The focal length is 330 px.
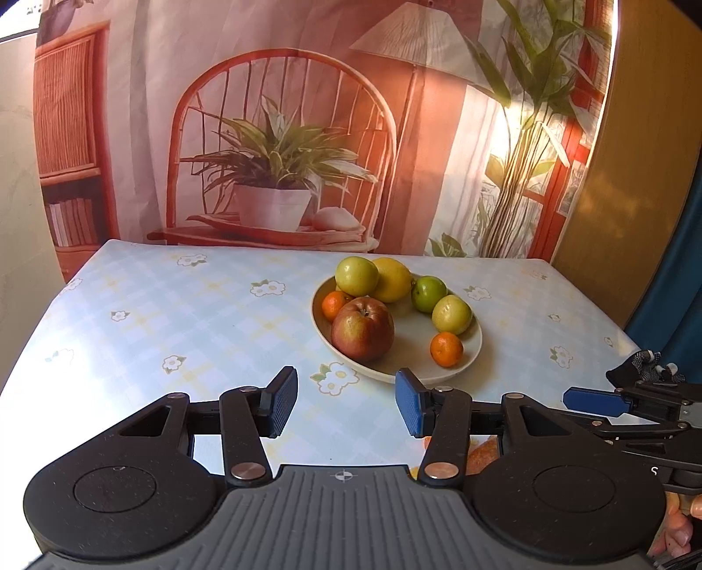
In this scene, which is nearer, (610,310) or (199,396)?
(199,396)

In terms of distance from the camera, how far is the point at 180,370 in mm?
283

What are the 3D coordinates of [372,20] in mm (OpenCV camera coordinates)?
(45, -444, 392)

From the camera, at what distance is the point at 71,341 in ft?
0.901

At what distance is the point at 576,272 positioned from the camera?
72.6 cm

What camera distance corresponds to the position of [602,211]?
24.35 inches

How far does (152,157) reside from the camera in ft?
1.553

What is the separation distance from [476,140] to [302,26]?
0.384m

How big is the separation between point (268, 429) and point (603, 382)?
447 millimetres

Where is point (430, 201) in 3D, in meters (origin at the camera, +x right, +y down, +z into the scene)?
(0.172, -0.187, 0.624)

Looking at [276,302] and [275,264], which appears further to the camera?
[275,264]

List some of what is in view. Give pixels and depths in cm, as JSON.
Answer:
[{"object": "pale plate", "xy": [472, 350], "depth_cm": 33.4}, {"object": "lemon", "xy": [392, 279], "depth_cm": 38.1}, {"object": "red apple", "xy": [361, 333], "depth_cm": 29.0}, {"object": "printed backdrop", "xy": [280, 131], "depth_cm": 49.4}, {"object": "floral blue-checked cloth", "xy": [176, 315], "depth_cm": 34.3}]

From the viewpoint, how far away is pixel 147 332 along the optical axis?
31.4 centimetres

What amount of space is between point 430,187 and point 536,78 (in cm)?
34.5

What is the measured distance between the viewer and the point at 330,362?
1.063ft

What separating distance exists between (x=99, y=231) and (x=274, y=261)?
0.400 m

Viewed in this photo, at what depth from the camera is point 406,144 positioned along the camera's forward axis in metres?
0.540

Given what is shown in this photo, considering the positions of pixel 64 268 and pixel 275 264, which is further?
pixel 64 268
